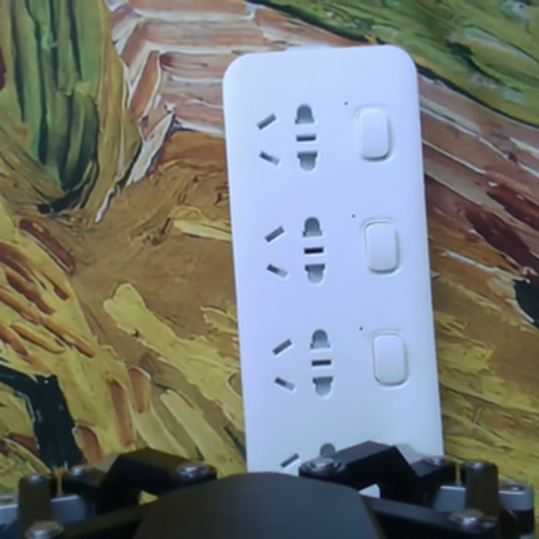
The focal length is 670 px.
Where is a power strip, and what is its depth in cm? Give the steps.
Location: (322, 125)
Edge pixels: (235, 265), (426, 251)
Size in pixels = sqrt((426 - 235)^2 + (265 - 251)^2) = 192 px
Actual size: about 7.1 cm
Distance from the camera = focal length * actual size / size in pixels = 670 * 7.1 / 192 = 24.8 cm
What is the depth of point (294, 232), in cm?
25.0
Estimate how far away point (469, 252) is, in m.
0.28
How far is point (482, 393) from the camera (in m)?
0.28
